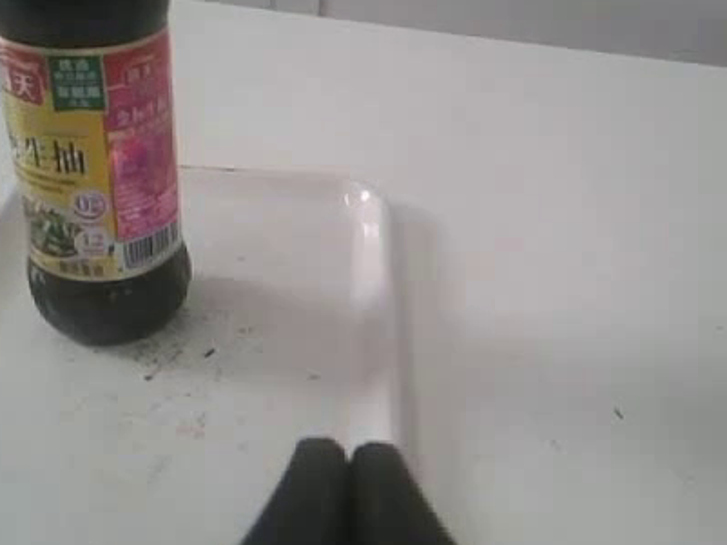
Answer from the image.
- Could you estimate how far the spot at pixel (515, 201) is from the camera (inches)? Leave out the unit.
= 19.5
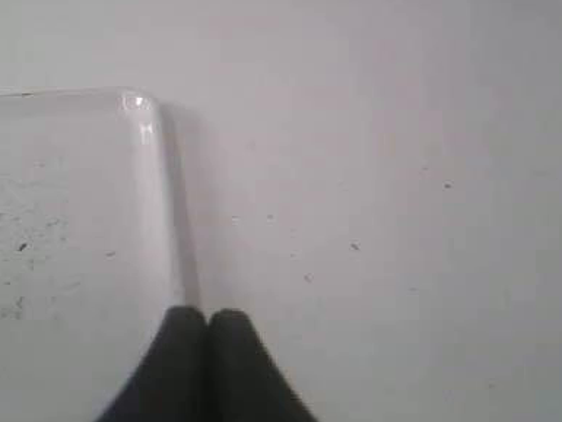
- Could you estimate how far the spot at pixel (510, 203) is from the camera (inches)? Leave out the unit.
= 16.0
